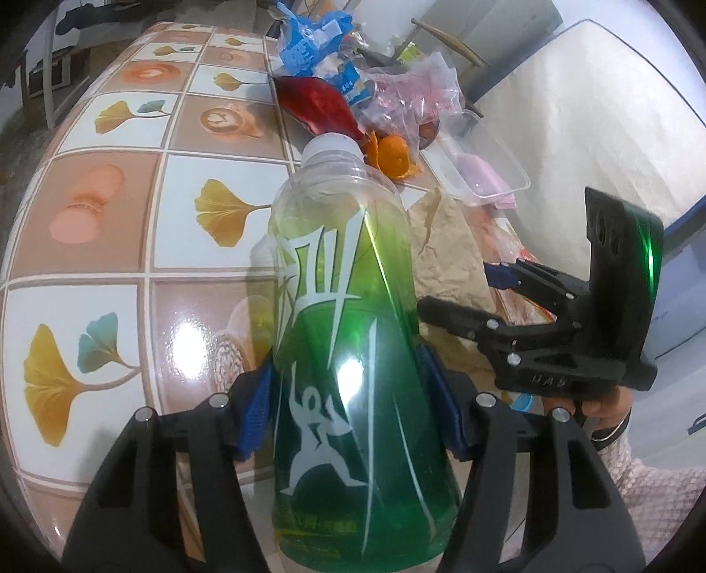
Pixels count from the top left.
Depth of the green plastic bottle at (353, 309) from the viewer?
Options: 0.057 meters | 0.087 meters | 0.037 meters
0.087 meters

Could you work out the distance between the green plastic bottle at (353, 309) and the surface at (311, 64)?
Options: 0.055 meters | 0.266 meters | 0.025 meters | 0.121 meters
0.266 meters

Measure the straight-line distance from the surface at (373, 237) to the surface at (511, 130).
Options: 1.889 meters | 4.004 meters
1.889 meters

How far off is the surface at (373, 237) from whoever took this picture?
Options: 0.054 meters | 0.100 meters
0.100 meters

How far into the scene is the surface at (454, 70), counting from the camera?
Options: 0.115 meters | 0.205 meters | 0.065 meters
0.205 meters

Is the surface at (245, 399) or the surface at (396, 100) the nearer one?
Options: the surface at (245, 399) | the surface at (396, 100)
the surface at (245, 399)

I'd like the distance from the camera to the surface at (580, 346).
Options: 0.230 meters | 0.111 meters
0.111 meters

